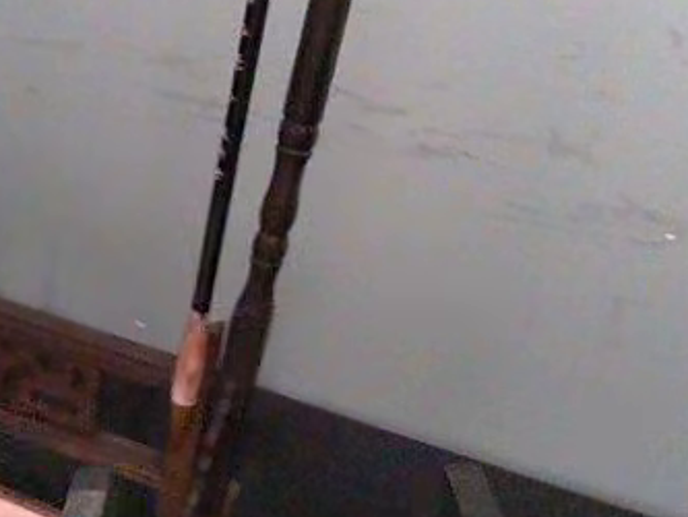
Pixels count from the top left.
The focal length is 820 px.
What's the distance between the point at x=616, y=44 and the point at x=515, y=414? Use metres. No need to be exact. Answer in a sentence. They're about 0.20 m apart.
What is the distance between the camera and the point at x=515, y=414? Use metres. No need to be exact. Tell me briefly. Roughly 0.47 m.
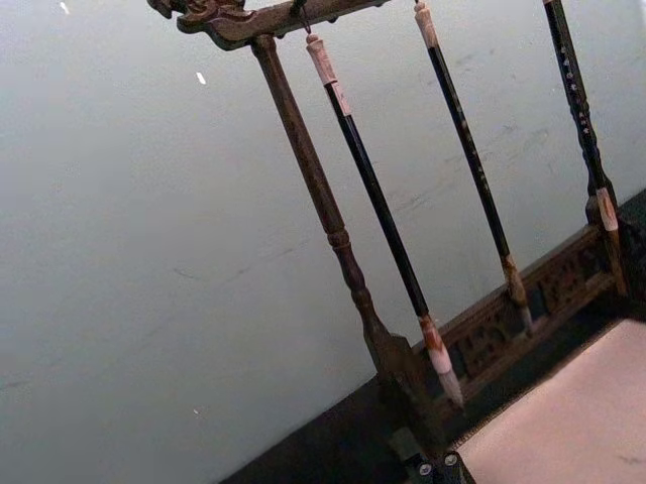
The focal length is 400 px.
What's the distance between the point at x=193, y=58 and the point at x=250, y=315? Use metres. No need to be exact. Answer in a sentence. They're about 0.23 m apart.
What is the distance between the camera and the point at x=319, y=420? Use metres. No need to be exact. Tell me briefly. Roughly 0.35 m.
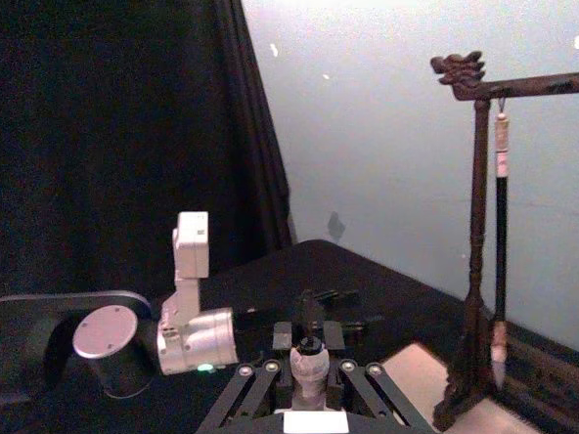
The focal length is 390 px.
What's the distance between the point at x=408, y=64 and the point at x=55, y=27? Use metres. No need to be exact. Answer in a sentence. They're about 0.66 m apart.
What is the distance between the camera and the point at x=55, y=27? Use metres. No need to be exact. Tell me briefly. Roughly 0.72 m.
